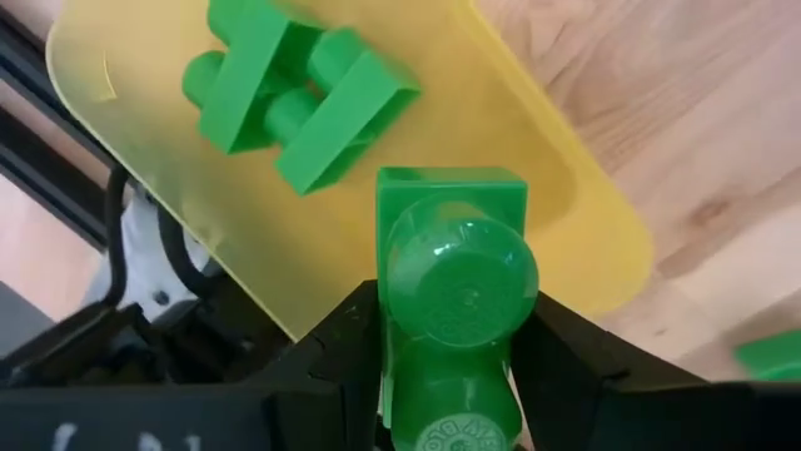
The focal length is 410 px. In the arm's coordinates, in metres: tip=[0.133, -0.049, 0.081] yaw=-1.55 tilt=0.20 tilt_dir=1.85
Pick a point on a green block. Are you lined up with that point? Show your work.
Green block: pixel (452, 268)
Going straight down, the gripper lands at: (441, 300)
Offset right in the picture ≈ 0.005 m
Offset up in the picture ≈ 0.026 m
Picture right, in the arm's axes = (cos(yaw), sin(yaw)) = (cos(-1.55), sin(-1.55)) = (0.021, -1.000)
Picture up, in the arm's axes = (-sin(yaw), cos(yaw)) = (1.000, 0.021)
Move = offset right × picture right + offset up × picture up = 0.005 × (0.021, -1.000) + 0.026 × (1.000, 0.021) = (0.026, -0.004) m
Target = tip + move = (0.133, -0.049) + (0.026, -0.004) = (0.159, -0.053) m
Length of the move = √(0.026² + (-0.004)²) = 0.026 m
Lined up (within 0.02 m)? 0.026 ≥ 0.02, so no
